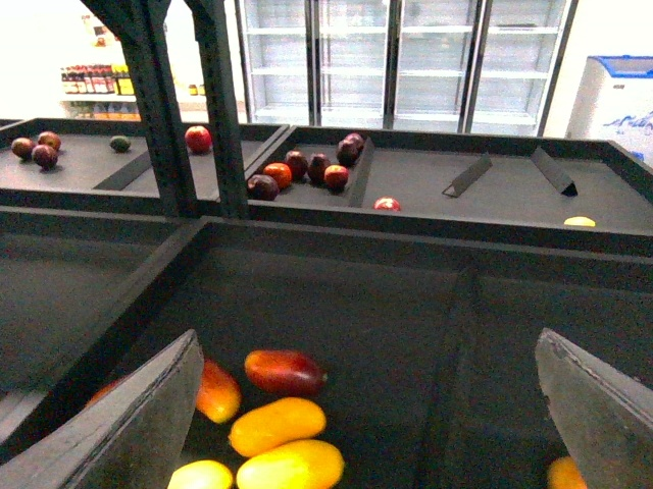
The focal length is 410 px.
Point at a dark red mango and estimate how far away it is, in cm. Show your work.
Position in the image: (285, 372)
Endpoints: (245, 372), (323, 372)
Size in pixels = 323 - 245 = 78 px
True size ≈ 11.2 cm
Distance = focal length * true size / size in pixels = 410 * 11.2 / 78 = 58.9 cm
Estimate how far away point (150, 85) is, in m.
0.77
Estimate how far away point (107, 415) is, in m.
0.07
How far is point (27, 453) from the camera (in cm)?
6.2
